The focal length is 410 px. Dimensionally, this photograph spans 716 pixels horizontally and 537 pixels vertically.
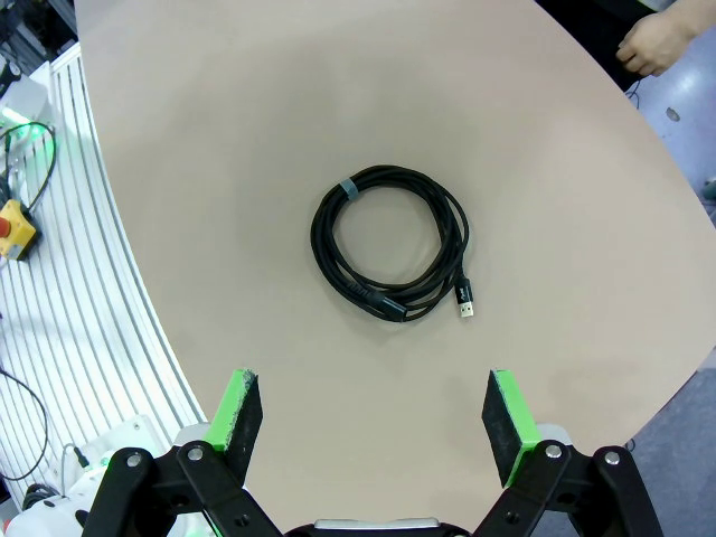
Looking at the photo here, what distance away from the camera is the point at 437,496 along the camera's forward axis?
327 mm

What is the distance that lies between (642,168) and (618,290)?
15.6 centimetres

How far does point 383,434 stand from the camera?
0.34 m

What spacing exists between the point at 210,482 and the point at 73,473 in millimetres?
585

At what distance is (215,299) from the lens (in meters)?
0.37

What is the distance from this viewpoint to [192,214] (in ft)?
1.28

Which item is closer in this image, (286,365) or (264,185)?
(286,365)

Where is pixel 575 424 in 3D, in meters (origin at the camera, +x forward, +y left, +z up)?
(0.332, -0.207, -0.139)

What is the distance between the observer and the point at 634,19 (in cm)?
42.5

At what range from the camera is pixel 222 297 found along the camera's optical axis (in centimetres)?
37.1

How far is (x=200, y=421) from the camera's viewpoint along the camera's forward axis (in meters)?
0.49

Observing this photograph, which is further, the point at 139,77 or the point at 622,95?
the point at 139,77

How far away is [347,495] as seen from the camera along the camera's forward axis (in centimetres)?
33.2

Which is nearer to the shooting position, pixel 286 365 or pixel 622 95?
pixel 286 365

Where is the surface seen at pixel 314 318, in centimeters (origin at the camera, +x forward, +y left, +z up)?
(36.3, 4.0, -3.5)

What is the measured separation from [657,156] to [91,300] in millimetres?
812

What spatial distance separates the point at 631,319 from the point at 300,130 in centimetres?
39.5
